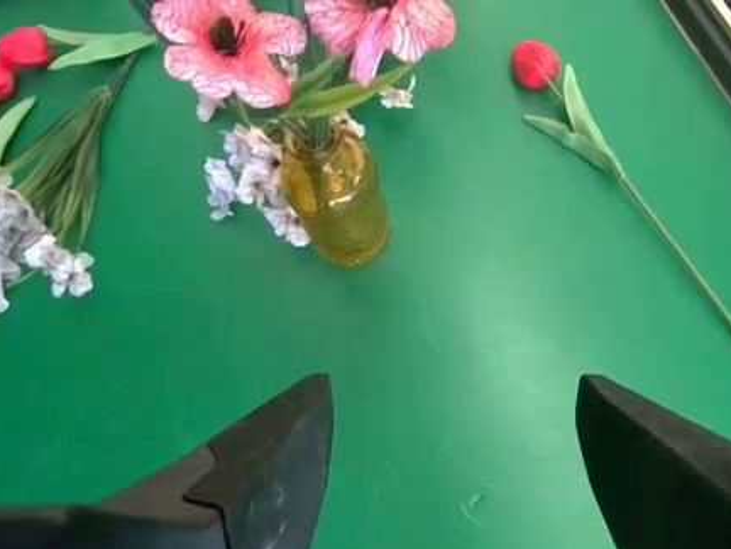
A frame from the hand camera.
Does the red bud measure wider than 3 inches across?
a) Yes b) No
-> b
